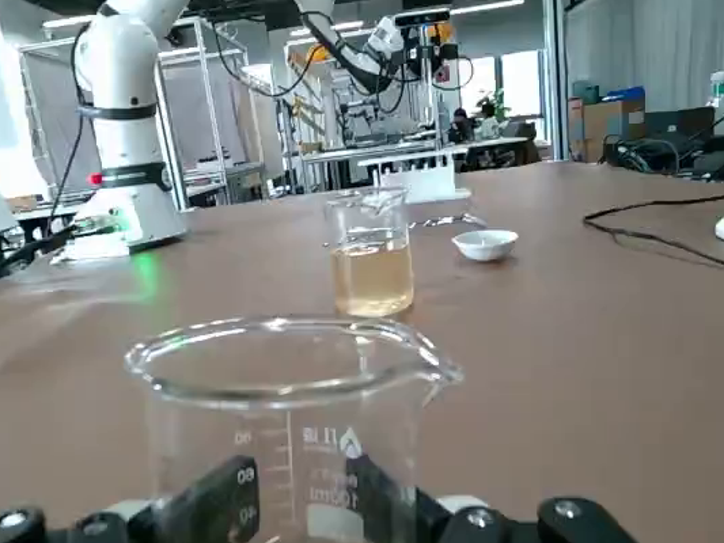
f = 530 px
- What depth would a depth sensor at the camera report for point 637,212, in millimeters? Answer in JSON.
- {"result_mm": 724}
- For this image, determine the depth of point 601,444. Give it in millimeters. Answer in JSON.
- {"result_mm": 242}
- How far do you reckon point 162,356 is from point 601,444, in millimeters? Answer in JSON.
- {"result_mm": 201}
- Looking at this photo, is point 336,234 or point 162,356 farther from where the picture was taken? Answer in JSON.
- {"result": "point 336,234"}
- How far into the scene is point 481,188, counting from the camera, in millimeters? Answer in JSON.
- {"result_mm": 1173}
